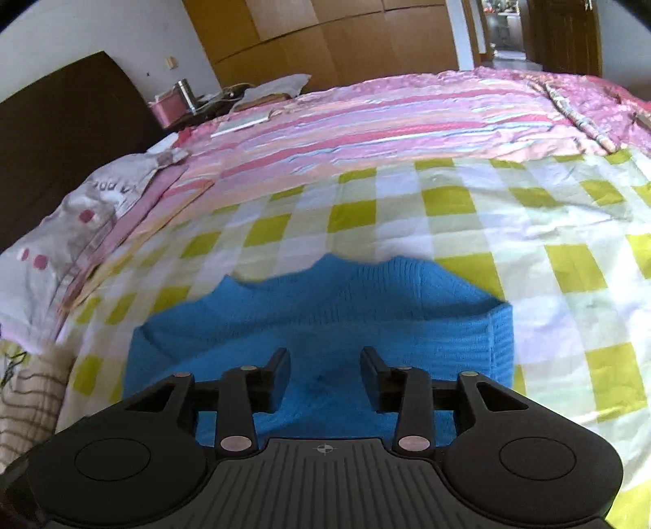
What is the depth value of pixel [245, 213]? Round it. Estimated at 0.44 m.
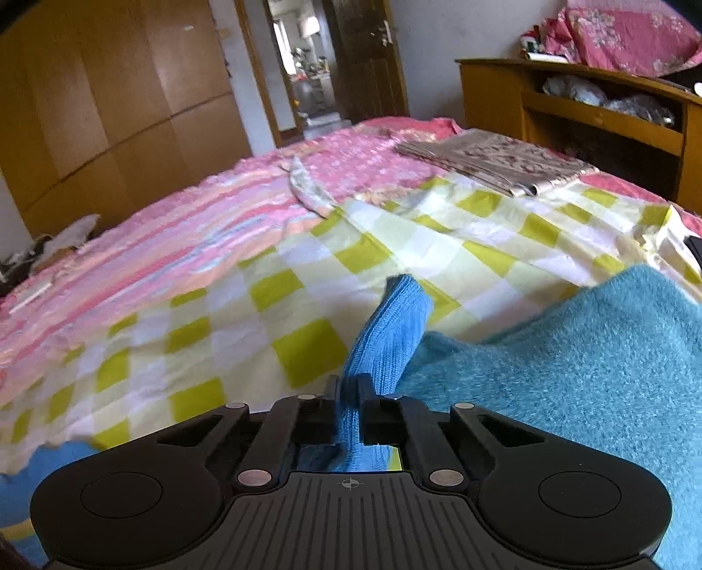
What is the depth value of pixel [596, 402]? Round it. Estimated at 0.12 m.
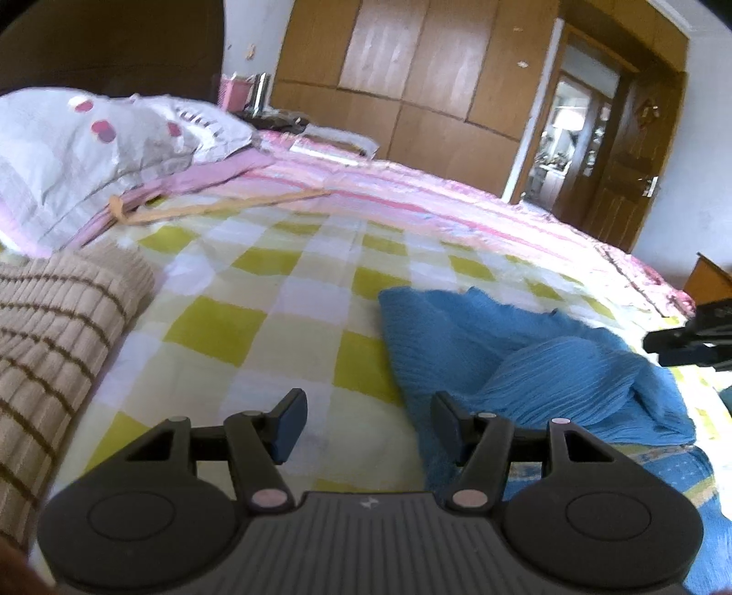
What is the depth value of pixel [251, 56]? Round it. Estimated at 1.37 m.
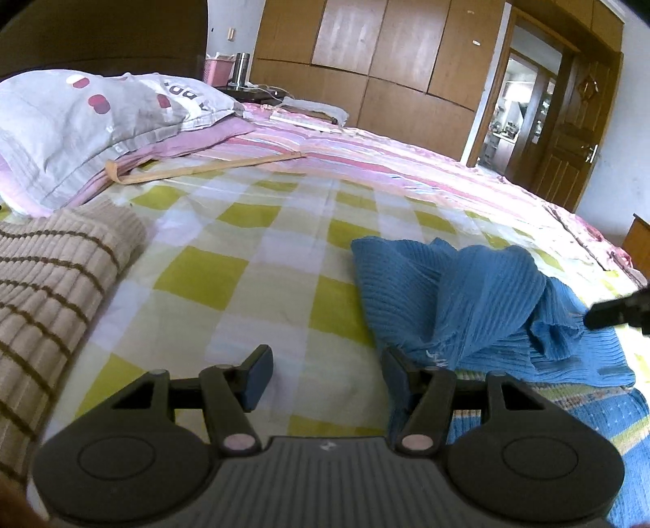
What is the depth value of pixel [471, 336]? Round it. Estimated at 0.15 m.
